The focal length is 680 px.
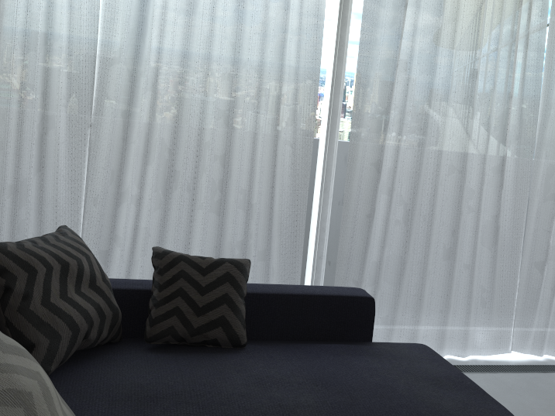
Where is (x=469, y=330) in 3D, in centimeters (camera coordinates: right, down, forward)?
(109, 69, 386)

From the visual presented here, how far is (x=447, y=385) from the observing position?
2622 millimetres

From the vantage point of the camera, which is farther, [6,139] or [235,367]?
[6,139]

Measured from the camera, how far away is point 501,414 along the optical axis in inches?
94.8

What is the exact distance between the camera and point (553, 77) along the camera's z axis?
3.76 meters

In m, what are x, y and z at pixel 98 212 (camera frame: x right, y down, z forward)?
(-0.87, 0.02, 3.42)

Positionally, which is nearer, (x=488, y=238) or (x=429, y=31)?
(x=429, y=31)

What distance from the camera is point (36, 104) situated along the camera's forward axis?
3293 mm

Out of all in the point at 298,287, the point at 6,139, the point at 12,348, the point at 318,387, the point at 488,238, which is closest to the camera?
the point at 12,348

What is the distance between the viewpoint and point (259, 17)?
3.44m

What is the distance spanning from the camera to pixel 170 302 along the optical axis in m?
2.73

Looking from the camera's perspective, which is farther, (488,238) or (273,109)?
(488,238)

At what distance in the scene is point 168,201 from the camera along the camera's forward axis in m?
3.43

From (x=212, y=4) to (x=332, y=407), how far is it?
2.04 m

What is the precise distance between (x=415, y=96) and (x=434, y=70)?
0.58 ft

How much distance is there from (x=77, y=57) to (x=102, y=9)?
259 millimetres

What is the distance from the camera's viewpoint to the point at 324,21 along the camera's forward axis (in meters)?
3.50

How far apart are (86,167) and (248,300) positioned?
3.51ft

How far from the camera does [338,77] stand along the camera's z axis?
363 centimetres

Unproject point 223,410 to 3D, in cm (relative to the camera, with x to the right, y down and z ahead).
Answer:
(-17, 63, 219)

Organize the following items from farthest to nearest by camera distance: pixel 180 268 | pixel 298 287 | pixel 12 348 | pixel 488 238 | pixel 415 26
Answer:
1. pixel 488 238
2. pixel 415 26
3. pixel 298 287
4. pixel 180 268
5. pixel 12 348

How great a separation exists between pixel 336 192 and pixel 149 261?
3.54 feet

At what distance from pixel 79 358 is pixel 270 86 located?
165 centimetres
